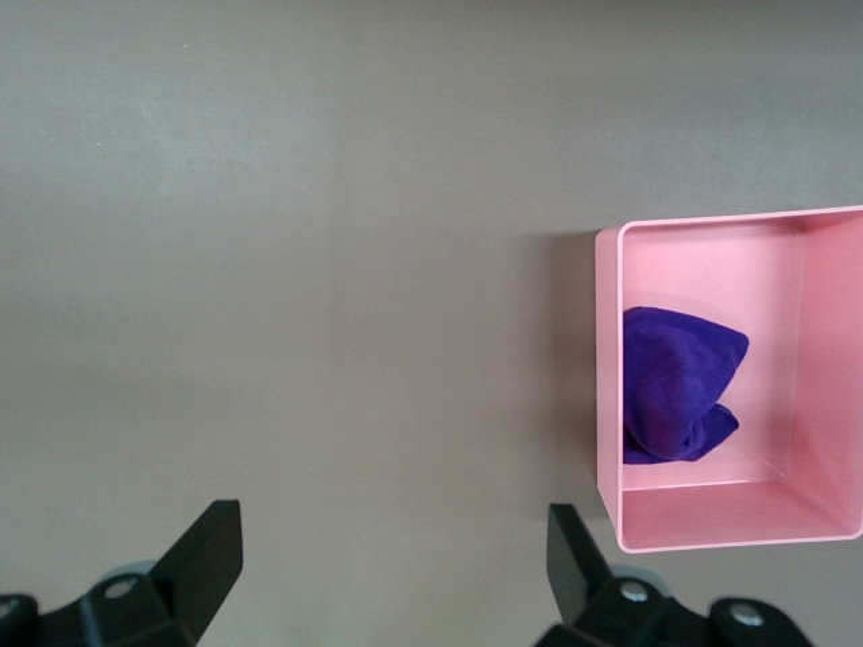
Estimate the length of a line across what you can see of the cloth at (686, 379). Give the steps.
Real size ≈ 15.2 cm
Opposite edges: (686, 314), (686, 460)
Size in pixels = 460 - 314 = 146 px
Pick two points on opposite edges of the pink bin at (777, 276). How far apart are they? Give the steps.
Real size ≈ 33.1 cm
Opposite edges: (729, 217), (732, 545)
Size in pixels = sqrt((732 - 729)^2 + (545 - 217)^2) = 328 px
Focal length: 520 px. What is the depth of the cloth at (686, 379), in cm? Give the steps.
Depth = focal length * real size / size in pixels = 520 * 15.2 / 146 = 54.1 cm
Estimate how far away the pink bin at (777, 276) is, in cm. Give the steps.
Depth = focal length * real size / size in pixels = 520 * 33.1 / 328 = 52.5 cm
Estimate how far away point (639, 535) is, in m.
0.524
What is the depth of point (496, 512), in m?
0.611
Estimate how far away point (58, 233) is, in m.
0.550
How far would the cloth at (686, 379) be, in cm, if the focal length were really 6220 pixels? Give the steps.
Depth = focal length * real size / size in pixels = 6220 * 15.2 / 146 = 647.6 cm
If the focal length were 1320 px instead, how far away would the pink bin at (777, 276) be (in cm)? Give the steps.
Depth = focal length * real size / size in pixels = 1320 * 33.1 / 328 = 133.2 cm
